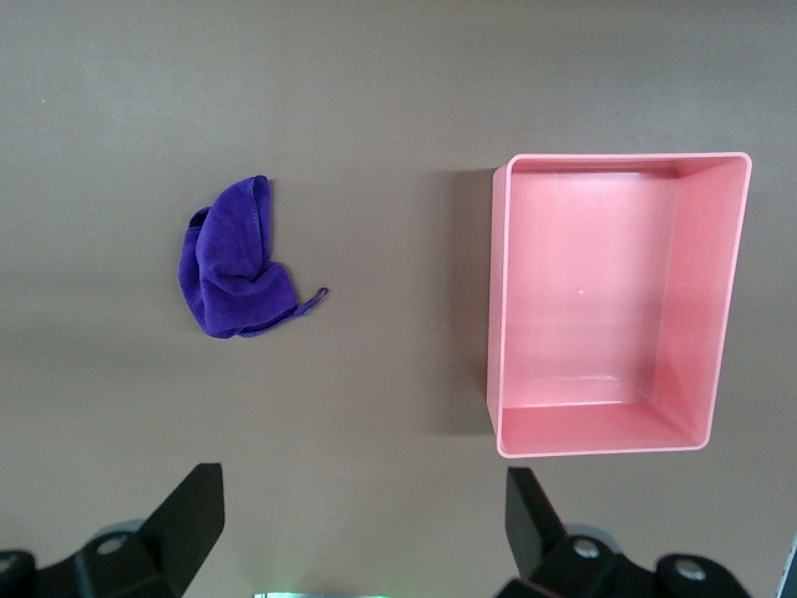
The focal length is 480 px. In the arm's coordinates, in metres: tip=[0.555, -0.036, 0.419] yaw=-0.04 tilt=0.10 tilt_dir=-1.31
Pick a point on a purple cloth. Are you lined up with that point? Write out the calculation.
Purple cloth: at (239, 293)
Where the gripper would land: (377, 276)
Offset right in the image ≈ -0.144 m
Offset up in the image ≈ -0.005 m
Image right, in the arm's axes = (cos(yaw), sin(yaw)) = (cos(-0.04), sin(-0.04)) = (0.999, -0.040)
Image up, in the arm's axes = (-sin(yaw), cos(yaw)) = (0.040, 0.999)
Move = offset right * image right + offset up * image up = -0.144 * (0.999, -0.040) + (-0.005) * (0.040, 0.999) = (-0.144, 0.001) m
Target = tip + move = (0.555, -0.036) + (-0.144, 0.001) = (0.411, -0.035) m
Distance to move = sqrt((-0.144)^2 + 0.001^2) = 0.144 m
Lined up (within 0.02 m)? 0.144 >= 0.02, so no
